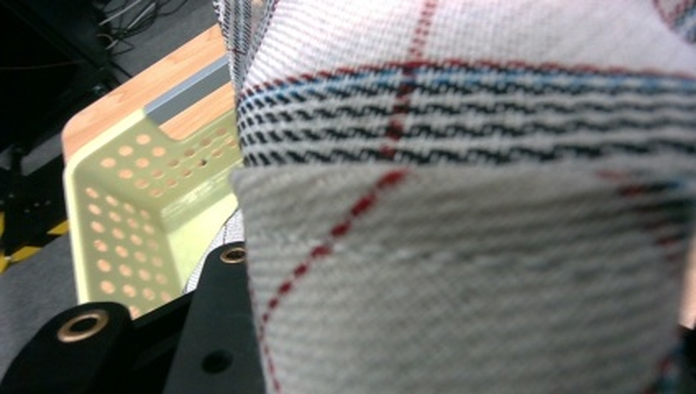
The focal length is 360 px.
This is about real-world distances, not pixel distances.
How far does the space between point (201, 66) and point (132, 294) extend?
253 millimetres

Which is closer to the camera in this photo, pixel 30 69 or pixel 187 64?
pixel 187 64

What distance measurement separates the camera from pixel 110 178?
0.858 ft

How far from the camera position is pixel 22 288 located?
1.075 m

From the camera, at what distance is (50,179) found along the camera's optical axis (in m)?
1.210

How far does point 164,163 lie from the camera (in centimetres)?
27.4

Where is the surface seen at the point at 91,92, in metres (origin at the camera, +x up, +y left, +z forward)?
(0.395, 0.971, 1.333)

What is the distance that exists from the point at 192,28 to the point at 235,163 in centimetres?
139.9

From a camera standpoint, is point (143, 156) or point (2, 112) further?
point (2, 112)

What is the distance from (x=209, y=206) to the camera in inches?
11.69

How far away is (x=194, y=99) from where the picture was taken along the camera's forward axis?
9.82 inches

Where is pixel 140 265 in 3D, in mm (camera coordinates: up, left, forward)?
(-47, 145, 247)

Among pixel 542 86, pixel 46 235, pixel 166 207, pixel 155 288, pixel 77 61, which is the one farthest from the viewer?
pixel 77 61

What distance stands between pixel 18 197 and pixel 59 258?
31.6cm

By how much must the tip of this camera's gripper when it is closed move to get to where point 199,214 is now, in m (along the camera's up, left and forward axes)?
(-0.007, 0.133, 0.182)

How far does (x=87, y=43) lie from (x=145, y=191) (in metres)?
1.446

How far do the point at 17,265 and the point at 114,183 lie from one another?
1.240 meters

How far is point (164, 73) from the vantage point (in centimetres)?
38.9

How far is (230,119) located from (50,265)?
1193 mm

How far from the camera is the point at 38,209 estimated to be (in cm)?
116.2

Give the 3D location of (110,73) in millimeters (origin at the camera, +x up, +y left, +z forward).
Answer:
(481, 920, 1369)

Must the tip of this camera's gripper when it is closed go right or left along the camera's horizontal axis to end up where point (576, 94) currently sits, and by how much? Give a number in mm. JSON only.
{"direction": "right", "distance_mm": 18}

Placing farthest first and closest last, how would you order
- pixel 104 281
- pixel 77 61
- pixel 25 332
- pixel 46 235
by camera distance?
pixel 77 61 → pixel 46 235 → pixel 25 332 → pixel 104 281

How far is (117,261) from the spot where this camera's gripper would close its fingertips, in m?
0.200

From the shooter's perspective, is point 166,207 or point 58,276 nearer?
point 166,207

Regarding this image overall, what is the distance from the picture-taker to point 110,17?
5.208ft

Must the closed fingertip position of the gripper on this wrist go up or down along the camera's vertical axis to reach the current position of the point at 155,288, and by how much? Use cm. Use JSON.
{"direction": "down", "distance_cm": 5.6}
